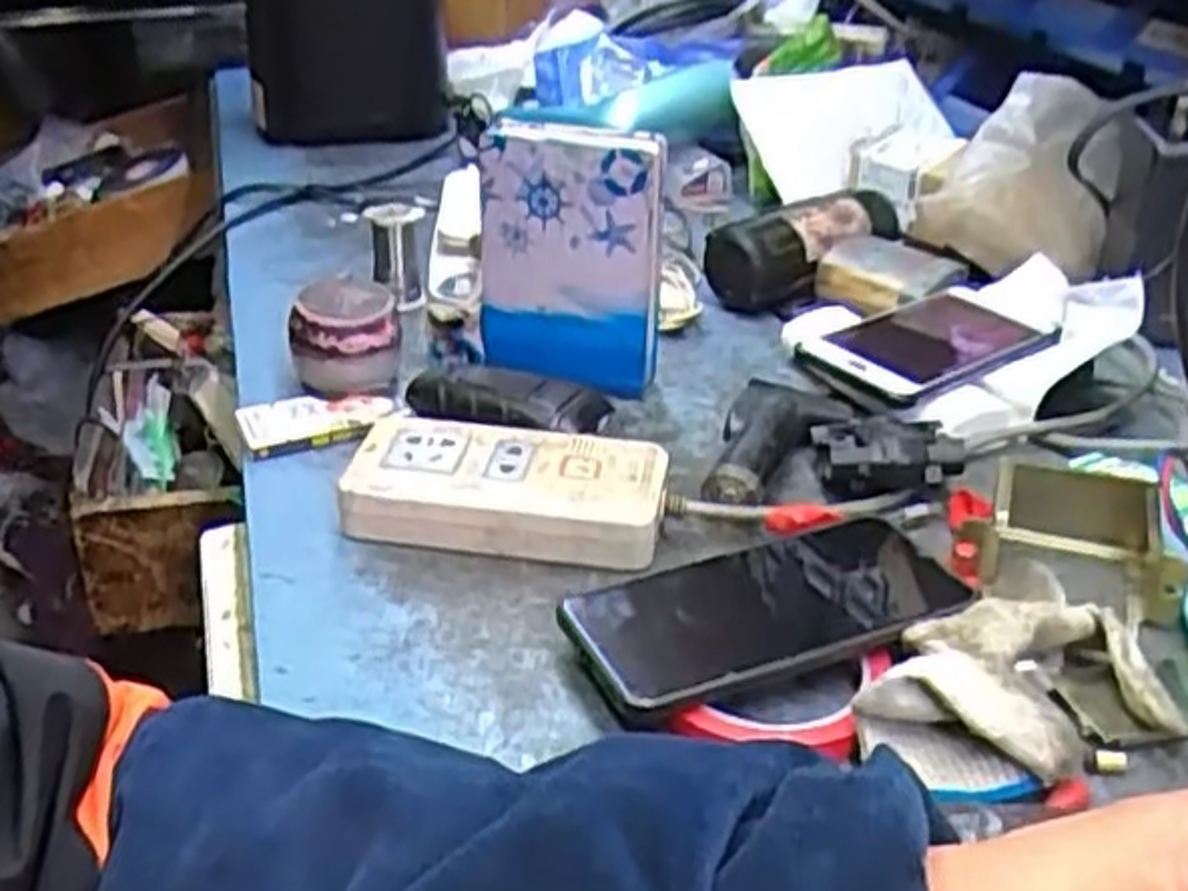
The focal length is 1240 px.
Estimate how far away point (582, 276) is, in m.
0.654
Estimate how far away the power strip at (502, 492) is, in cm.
58.9
